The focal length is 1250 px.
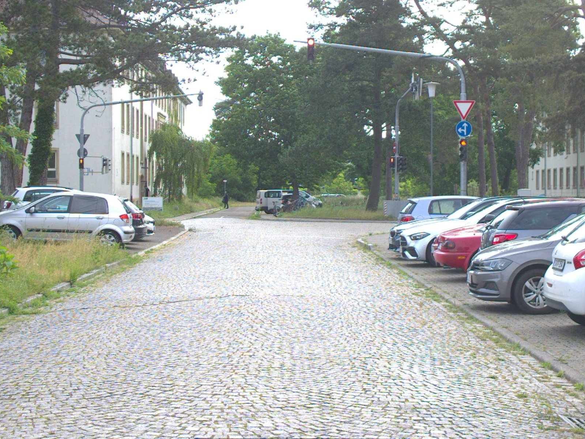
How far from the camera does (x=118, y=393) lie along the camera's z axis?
9.42m

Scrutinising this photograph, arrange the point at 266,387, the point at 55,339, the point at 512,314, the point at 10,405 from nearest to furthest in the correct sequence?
the point at 10,405
the point at 266,387
the point at 55,339
the point at 512,314

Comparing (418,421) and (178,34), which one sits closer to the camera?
(418,421)

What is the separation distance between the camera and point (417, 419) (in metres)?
8.65

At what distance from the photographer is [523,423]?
875cm

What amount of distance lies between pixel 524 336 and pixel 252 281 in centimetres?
717

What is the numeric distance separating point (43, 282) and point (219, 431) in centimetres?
1118

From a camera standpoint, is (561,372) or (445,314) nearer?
(561,372)

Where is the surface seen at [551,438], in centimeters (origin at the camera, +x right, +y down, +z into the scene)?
(170, 143, 825)

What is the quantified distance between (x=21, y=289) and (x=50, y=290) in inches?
57.2

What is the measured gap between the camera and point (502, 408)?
361 inches

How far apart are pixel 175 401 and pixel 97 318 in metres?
6.08

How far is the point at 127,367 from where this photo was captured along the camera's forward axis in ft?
35.1

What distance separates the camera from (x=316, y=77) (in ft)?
242

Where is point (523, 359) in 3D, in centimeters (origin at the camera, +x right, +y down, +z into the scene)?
(227, 136, 1232)

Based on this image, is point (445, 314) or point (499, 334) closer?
point (499, 334)

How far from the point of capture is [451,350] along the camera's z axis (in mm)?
12354

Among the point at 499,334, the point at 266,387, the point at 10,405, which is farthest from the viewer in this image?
the point at 499,334

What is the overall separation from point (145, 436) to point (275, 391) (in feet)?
6.15

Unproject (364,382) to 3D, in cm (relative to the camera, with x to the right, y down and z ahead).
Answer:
(58, 131, 1013)

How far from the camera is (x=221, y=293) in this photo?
60.0ft

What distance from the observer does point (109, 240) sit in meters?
28.6

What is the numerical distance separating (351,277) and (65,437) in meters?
14.7
